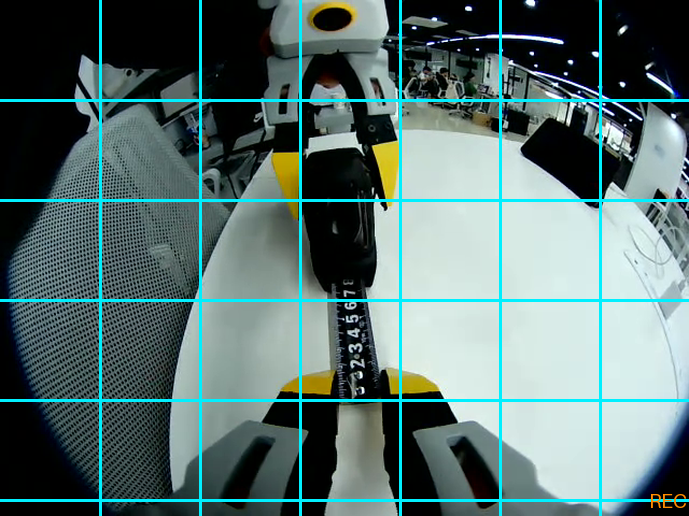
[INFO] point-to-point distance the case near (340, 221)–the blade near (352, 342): 7.2cm
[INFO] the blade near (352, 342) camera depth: 13.2cm
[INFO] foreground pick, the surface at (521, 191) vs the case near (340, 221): the case near (340, 221)
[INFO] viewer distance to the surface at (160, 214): 16.8cm
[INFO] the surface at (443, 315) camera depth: 14.7cm
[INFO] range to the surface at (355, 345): 13.1cm
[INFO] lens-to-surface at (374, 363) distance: 12.3cm
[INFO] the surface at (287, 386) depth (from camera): 8.1cm
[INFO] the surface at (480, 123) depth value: 318.3cm
